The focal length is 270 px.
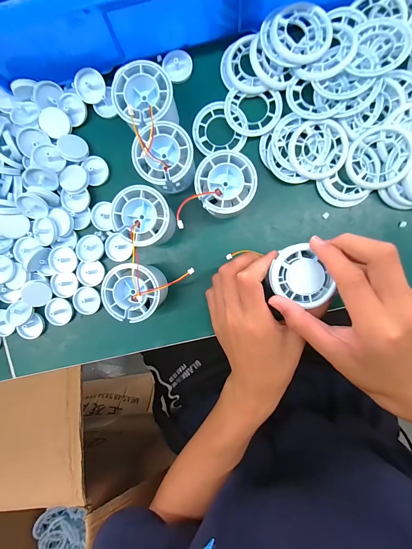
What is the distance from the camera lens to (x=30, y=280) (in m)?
0.298

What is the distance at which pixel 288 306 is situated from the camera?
230 mm

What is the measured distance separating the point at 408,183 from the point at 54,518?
3.184ft

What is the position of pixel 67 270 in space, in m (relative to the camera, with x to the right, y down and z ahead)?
(-0.155, -0.004, 0.304)

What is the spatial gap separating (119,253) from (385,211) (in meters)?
0.291

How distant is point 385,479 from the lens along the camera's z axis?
23.7 cm

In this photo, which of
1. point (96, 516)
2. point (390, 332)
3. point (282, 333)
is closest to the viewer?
point (390, 332)

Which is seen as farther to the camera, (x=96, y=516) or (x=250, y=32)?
(x=96, y=516)

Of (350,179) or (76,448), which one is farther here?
(76,448)

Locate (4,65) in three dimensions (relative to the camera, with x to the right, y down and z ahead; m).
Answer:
(-0.200, -0.208, 0.268)

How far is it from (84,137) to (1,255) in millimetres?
160

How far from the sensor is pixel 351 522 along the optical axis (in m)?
0.220

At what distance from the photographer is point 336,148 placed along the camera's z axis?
0.269m

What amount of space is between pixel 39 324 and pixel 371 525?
0.365 metres

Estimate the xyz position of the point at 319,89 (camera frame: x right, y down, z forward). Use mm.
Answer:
(109, -178, 259)

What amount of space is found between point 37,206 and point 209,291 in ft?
0.671

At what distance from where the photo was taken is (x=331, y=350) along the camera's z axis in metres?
0.224

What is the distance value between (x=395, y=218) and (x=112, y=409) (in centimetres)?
91.4

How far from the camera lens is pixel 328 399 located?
405 mm

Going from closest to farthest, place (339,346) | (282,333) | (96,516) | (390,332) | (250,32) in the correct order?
(390,332) < (339,346) < (282,333) < (250,32) < (96,516)

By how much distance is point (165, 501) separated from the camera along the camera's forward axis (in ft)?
1.052

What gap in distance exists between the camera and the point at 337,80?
10.28 inches
